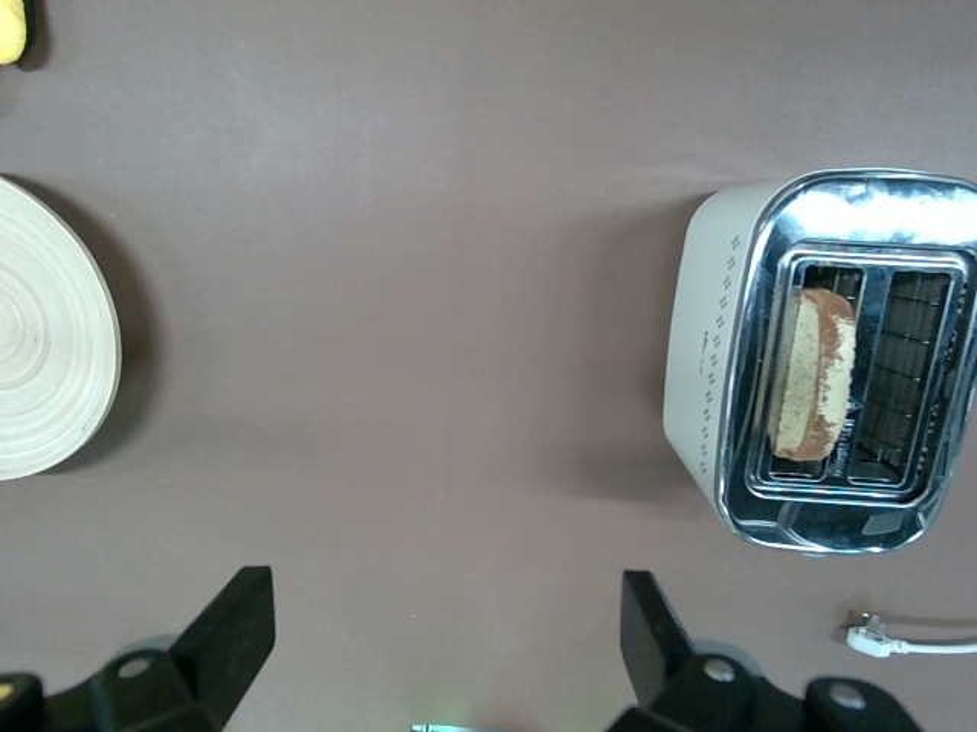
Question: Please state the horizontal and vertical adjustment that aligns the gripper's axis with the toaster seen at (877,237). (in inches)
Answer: right: 9.5, then up: 4.6

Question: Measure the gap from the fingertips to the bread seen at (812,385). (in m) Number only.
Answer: 0.279

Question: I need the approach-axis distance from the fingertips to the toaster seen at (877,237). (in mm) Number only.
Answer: 195

